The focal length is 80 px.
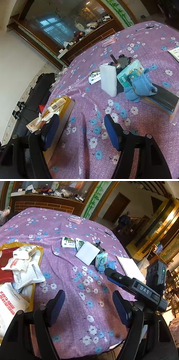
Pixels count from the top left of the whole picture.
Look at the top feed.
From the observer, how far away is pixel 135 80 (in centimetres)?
13.9

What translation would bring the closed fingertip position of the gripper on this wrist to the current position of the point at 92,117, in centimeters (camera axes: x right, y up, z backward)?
(2.0, -3.5, -9.5)

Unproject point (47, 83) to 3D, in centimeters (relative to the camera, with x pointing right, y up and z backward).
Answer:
(-74.4, 10.7, -137.4)

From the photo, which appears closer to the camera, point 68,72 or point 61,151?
point 61,151

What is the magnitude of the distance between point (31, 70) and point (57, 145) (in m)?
1.677

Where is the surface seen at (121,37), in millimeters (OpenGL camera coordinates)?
(209, 328, -438)

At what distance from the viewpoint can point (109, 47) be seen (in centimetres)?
45.6

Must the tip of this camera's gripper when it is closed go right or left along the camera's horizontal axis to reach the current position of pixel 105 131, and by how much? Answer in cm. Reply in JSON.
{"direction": "right", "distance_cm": 4.8}

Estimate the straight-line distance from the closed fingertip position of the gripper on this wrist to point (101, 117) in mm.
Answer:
92

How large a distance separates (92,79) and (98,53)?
0.255 meters

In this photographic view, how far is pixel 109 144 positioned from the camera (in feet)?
0.476

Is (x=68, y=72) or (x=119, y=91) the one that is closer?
(x=119, y=91)

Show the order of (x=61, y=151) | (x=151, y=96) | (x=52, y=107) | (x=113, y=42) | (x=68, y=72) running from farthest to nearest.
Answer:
(x=68, y=72)
(x=113, y=42)
(x=52, y=107)
(x=61, y=151)
(x=151, y=96)

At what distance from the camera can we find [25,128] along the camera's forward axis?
2.789 feet

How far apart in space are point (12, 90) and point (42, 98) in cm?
62.4

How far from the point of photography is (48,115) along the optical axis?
27.1cm

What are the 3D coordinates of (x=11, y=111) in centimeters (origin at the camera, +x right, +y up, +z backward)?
(-127.7, -34.7, -92.2)

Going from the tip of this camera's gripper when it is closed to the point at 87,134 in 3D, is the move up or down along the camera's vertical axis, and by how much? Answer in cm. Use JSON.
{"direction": "down", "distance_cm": 7.0}

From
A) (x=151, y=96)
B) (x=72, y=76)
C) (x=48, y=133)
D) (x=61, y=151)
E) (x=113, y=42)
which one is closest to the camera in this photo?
(x=48, y=133)

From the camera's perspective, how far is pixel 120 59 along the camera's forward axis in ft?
0.712

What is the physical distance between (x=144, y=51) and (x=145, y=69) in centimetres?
18.2

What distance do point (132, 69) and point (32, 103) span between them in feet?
4.509

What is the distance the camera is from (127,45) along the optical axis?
330 mm

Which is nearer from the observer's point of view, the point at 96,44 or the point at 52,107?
the point at 52,107

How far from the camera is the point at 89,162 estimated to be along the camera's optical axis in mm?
137

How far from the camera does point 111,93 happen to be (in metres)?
0.223

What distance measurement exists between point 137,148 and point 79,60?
0.676 metres
